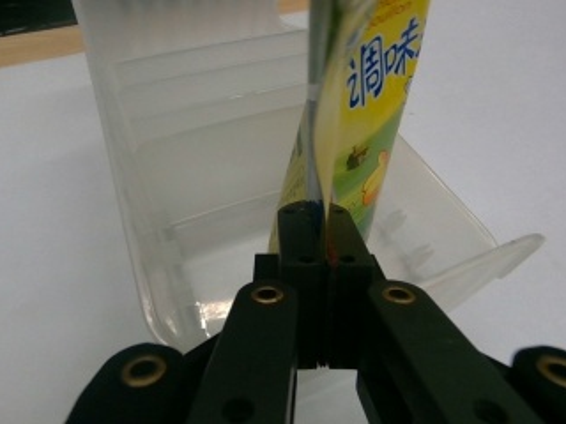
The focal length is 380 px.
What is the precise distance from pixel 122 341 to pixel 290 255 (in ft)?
0.449

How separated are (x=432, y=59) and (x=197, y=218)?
0.273m

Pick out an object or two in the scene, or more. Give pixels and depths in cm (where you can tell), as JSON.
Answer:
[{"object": "pouch", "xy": [361, 115]}, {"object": "tub", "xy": [163, 177], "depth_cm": 19.9}]

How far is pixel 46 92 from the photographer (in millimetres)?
291

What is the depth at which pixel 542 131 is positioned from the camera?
0.989ft

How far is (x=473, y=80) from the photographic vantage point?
338 mm

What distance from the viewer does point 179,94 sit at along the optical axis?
207mm

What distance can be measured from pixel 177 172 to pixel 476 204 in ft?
0.618

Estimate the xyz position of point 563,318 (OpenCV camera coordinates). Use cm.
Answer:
(14.8, 5.7, 20.6)

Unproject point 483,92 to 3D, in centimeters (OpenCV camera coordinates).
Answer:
(17.0, -10.1, 32.8)

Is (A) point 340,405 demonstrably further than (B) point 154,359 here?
Yes

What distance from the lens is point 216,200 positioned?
0.726 feet

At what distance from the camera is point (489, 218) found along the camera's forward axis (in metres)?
0.244

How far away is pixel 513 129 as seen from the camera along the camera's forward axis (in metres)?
0.300

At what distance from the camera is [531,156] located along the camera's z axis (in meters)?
0.283

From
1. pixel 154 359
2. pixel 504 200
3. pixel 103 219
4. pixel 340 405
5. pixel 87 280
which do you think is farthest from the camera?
pixel 504 200

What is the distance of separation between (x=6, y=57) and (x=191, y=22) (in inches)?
8.99

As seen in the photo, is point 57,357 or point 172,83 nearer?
point 57,357
